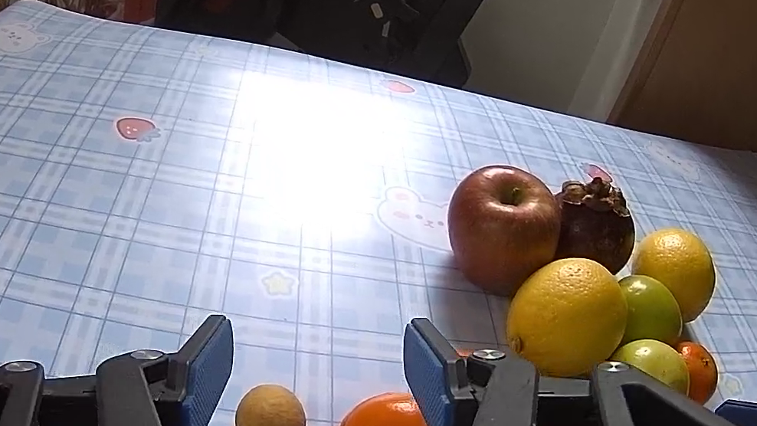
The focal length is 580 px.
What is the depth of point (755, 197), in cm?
47.2
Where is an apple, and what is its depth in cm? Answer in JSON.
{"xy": [503, 218], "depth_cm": 27.0}
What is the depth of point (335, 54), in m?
1.13
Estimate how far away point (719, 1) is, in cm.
51.9
